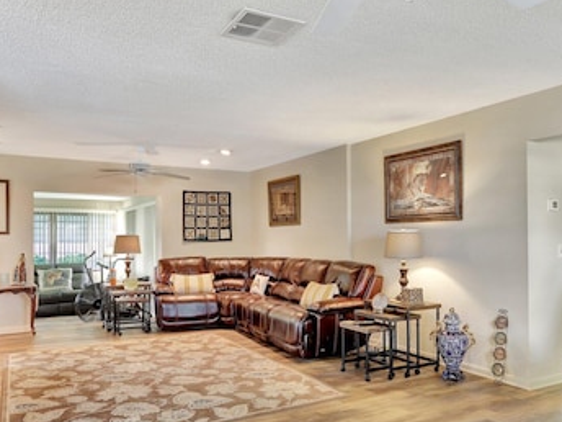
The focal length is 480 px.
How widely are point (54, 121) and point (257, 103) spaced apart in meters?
2.18

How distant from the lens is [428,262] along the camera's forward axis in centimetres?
493

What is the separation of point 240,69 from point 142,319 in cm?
466

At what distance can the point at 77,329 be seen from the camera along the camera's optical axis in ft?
22.7

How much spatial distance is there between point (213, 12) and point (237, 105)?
1.82 metres

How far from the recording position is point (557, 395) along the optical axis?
374 centimetres

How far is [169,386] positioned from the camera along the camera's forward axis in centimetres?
403

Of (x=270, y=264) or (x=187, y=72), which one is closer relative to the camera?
(x=187, y=72)

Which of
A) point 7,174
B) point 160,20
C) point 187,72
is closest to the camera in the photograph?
point 160,20

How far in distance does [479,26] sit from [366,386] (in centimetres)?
281

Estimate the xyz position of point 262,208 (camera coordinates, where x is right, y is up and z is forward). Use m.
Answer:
(-0.32, 0.02, 8.26)

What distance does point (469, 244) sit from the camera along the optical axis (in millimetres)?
4514

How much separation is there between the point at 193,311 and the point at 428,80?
4.49m

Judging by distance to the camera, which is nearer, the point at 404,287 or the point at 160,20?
the point at 160,20

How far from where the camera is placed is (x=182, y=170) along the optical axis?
8125mm

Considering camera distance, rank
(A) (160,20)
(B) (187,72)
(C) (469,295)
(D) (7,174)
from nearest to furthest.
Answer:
1. (A) (160,20)
2. (B) (187,72)
3. (C) (469,295)
4. (D) (7,174)

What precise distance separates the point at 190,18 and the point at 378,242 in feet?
11.9

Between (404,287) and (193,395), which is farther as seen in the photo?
(404,287)

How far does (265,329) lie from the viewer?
223 inches

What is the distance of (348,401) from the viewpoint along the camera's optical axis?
3613 mm

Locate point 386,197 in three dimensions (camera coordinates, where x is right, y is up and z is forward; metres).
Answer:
(1.19, 0.14, 5.49)

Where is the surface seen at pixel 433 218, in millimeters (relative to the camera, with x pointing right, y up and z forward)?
(1544, -86, 4882)

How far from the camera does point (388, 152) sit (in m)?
5.50
